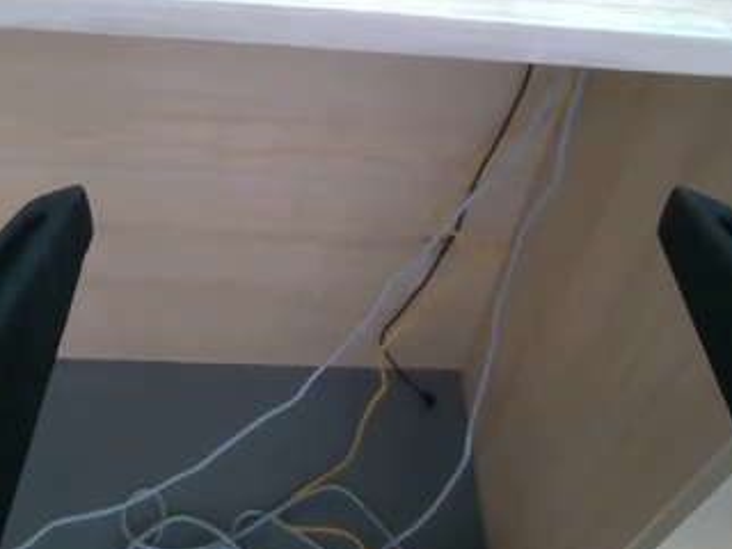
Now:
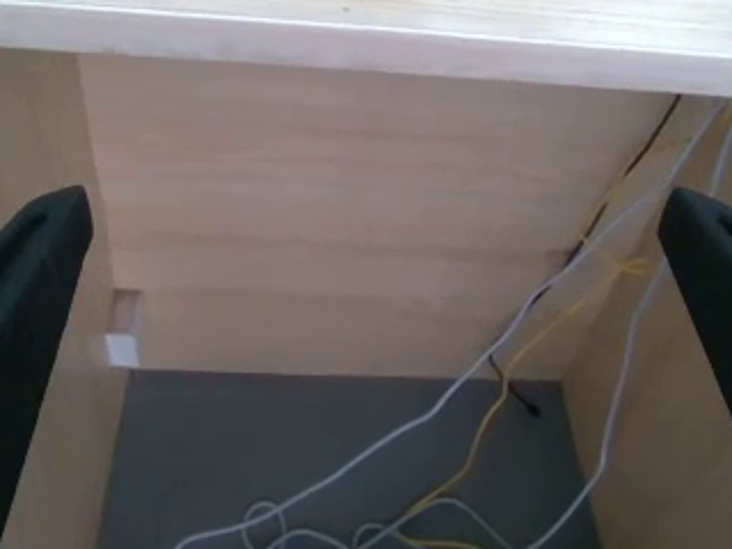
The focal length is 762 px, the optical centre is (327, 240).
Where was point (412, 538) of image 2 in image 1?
[291, 524]
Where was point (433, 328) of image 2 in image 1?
[321, 315]
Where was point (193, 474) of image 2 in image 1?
[77, 459]
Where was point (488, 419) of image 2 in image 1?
[381, 407]
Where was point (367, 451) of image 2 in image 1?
[254, 438]
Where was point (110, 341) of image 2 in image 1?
out of view
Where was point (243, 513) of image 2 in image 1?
[124, 497]
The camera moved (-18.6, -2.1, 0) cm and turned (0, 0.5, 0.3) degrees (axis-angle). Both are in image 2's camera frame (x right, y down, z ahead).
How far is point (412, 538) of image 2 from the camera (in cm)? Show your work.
Match in image 1: (291, 524)
Lens distortion: small
With the camera's turn undone = (291, 524) rotated by (0, -0.5, -0.3) degrees = (286, 524)
Disparity in x = 286 − 412 = -126 px
Pixels from centre = 286 − 327 = -41 px
Depth = (focal length × move right − pixels from centre × move ahead) ÷ disparity = (762 × (-18.6) − (-41) × 0) ÷ (-126) = (-14173.2 − 0) ÷ (-126) = -14173.2 ÷ (-126) = 112.5 cm
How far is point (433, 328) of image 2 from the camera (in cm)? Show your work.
Match in image 1: (321, 315)
Lens distortion: small
With the camera's turn undone = (321, 315) rotated by (0, -0.5, -0.3) degrees = (315, 315)
Disparity in x = 315 − 433 = -118 px
Pixels from centre = 315 − 327 = -12 px
Depth = (focal length × move right − pixels from centre × move ahead) ÷ disparity = (762 × (-18.6) − (-12) × 0) ÷ (-118) = (-14173.2 − 0) ÷ (-118) = -14173.2 ÷ (-118) = 120.1 cm
